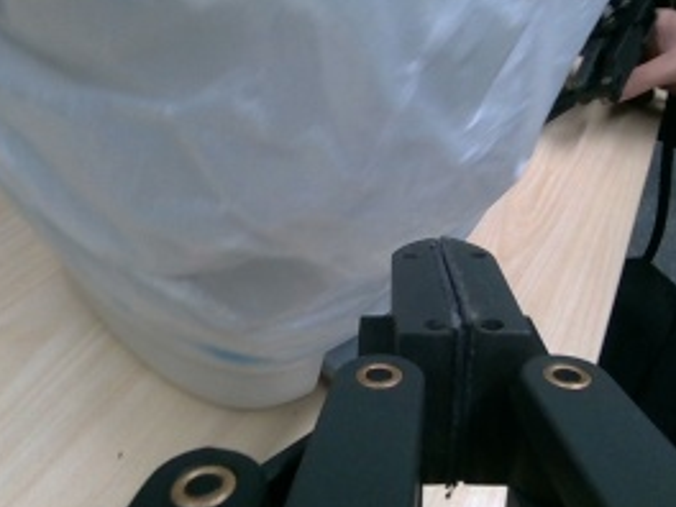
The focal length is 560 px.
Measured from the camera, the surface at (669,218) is 1.465 metres away.
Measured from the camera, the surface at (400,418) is 0.063 metres away.
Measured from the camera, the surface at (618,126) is 0.449 metres away.
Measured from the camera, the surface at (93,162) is 0.138 metres away.
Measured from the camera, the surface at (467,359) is 0.080 metres away.
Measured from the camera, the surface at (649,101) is 0.482 metres away.
